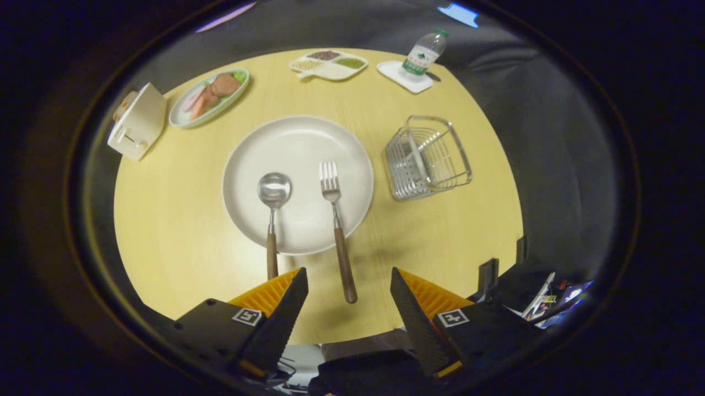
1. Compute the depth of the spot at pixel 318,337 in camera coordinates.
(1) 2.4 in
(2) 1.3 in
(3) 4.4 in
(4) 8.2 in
(4) 8.2 in
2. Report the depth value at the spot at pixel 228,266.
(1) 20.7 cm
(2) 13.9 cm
(1) 20.7 cm
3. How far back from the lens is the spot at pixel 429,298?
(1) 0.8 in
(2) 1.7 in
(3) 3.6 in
(3) 3.6 in
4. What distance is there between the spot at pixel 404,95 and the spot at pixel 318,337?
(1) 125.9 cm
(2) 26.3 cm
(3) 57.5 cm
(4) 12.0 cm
(3) 57.5 cm
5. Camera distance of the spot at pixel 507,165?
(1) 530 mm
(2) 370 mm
(2) 370 mm
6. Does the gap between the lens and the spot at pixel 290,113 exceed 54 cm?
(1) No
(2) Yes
(1) No
